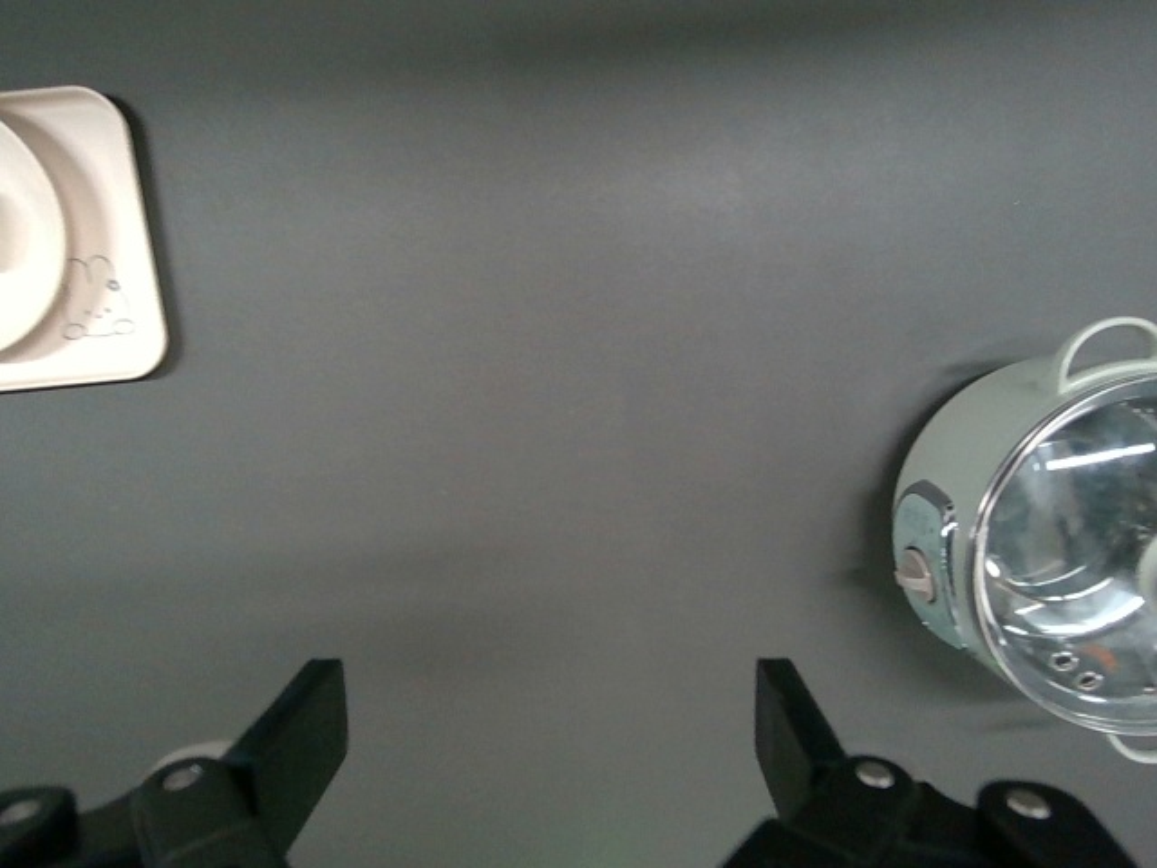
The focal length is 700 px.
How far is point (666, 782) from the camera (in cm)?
62.4
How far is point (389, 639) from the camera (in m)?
0.607
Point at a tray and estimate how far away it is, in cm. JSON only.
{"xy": [127, 272], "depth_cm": 55.8}
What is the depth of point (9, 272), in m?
0.559
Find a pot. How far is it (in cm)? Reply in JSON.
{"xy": [1040, 561], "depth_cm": 53.1}
